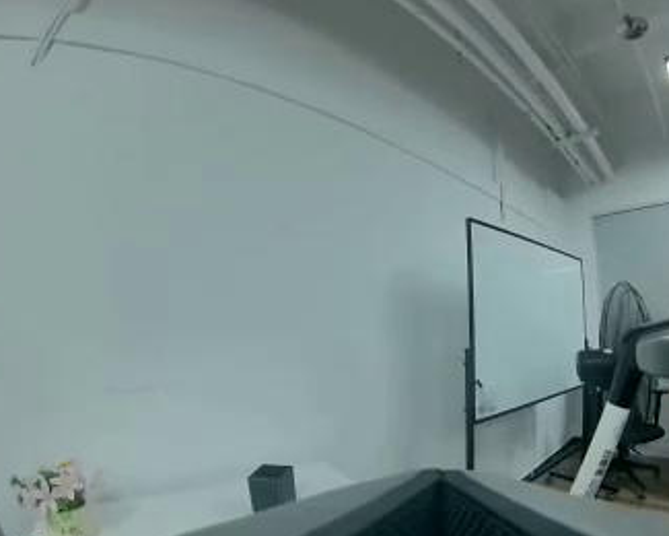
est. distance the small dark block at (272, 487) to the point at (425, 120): 1.828 meters.
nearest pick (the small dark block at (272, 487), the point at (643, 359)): The point at (643, 359).
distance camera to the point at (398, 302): 1.366 meters.
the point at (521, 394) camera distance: 1.184 meters.
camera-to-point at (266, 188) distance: 1.168 meters.
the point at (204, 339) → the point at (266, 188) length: 0.554 meters.
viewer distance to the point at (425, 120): 1.681 meters.
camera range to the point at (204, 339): 0.982 meters.
